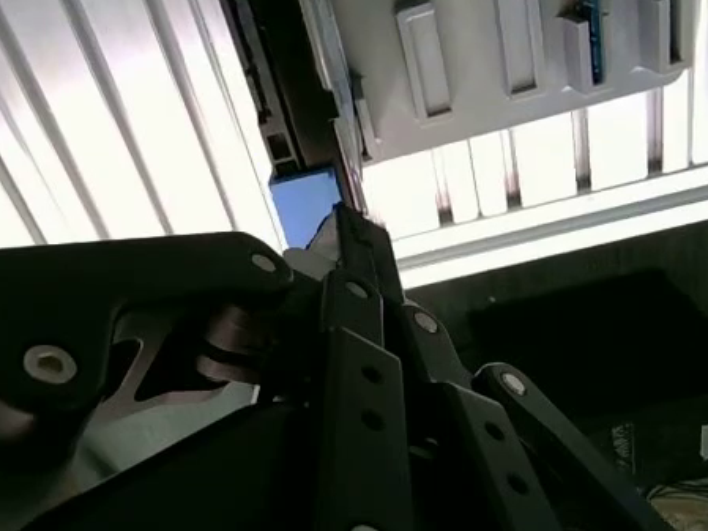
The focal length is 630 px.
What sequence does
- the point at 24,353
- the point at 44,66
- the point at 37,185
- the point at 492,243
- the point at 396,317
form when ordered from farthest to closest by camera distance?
the point at 492,243 → the point at 37,185 → the point at 44,66 → the point at 396,317 → the point at 24,353

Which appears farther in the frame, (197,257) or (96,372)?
(197,257)

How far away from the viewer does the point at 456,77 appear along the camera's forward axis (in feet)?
1.06

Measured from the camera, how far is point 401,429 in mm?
87

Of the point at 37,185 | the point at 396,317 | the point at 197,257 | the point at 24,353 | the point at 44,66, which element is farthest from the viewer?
the point at 37,185

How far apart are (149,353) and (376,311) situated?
0.04 metres

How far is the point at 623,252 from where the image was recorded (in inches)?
52.62

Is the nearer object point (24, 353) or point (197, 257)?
point (24, 353)

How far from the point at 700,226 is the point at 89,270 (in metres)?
1.44

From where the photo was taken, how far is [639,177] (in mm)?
366

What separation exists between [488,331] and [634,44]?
3.476ft

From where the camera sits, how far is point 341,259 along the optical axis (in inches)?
5.57

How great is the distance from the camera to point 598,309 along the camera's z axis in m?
1.30

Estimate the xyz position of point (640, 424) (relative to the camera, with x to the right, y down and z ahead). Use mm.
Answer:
(487, 271, 1083)

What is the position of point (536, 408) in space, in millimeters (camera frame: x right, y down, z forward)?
(34, 27, 117)

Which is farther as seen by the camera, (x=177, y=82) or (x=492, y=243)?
(x=492, y=243)

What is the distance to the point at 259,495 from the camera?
2.92 inches

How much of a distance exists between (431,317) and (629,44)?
25.4 cm

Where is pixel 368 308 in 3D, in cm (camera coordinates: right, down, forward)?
(0.3, 0.8, 11.9)

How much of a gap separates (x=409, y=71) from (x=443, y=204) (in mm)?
85

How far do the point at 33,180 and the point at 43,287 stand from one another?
1.001ft

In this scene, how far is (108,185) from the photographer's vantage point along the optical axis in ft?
1.16

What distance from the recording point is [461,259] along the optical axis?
0.39 metres
